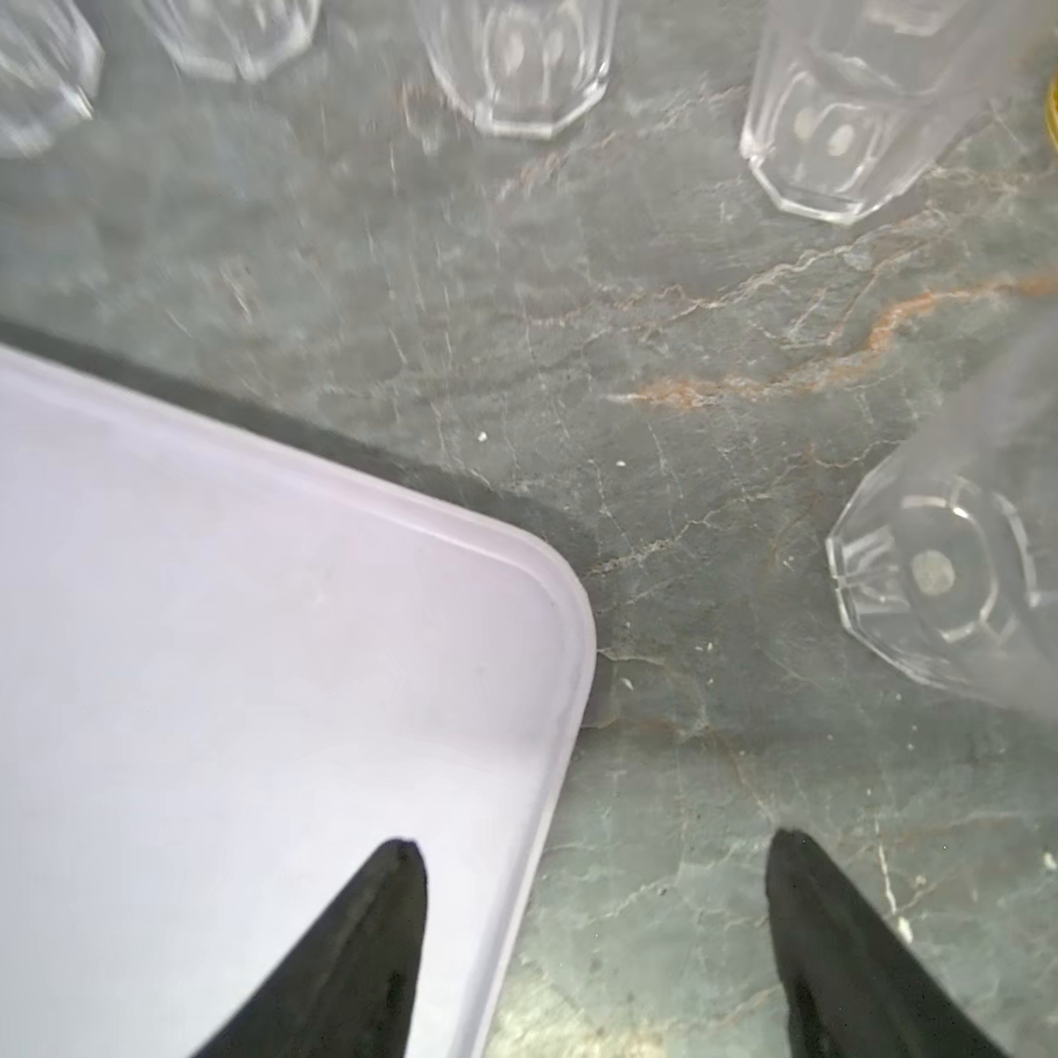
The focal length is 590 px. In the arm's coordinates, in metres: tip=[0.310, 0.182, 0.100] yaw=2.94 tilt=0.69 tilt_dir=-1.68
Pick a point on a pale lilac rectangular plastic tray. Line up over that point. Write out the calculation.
Pale lilac rectangular plastic tray: pixel (150, 663)
Spot straight below the gripper: (607, 771)
Error right in the image ≈ -0.138 m
Error up in the image ≈ 0.031 m
Image right, in the arm's axes = (cos(yaw), sin(yaw)) = (cos(2.94), sin(2.94)) = (-0.980, 0.200)
Image up, in the arm's axes = (-sin(yaw), cos(yaw)) = (-0.200, -0.980)
Move = error right × image right + error up × image up = -0.138 × (-0.980, 0.200) + 0.031 × (-0.200, -0.980) = (0.129, -0.058) m
Goal = tip + move = (0.310, 0.182) + (0.129, -0.058) = (0.439, 0.124) m
Distance to move = √(0.129² + (-0.058)²) = 0.141 m
Lined up to begin with (within 0.02 m)? 0.141 ≥ 0.02, so no
